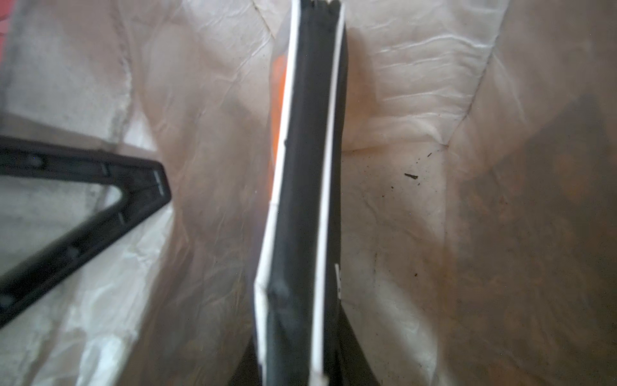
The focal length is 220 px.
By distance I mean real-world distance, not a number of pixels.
The Euclidean distance from point [358, 282] to point [131, 298] measures 19.1 centimeters.
Point [92, 192] lies at roughly 7.0 centimeters from the camera.
In the comparison between point [358, 282] and point [132, 184], the closer to the camera is point [132, 184].
Seen from the camera, point [131, 298] lies at a depth of 7.8 centimeters.
The range from the camera to point [288, 328] is 5.9 centimeters.
Taking depth into account, point [101, 369] and point [468, 121] are 25.6 centimeters apart.
